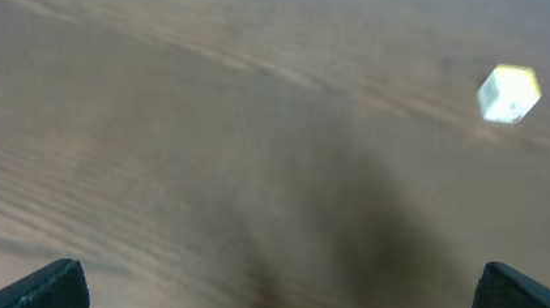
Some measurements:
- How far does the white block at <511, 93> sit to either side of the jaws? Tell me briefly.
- Something like 18.0 cm right.
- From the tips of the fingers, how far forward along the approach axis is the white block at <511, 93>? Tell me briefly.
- Still 23.4 cm.
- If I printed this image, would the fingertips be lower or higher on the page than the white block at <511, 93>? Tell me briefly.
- In the image, the fingertips appear lower than the white block at <511, 93>.
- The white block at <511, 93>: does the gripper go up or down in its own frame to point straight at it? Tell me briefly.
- Move the gripper down.
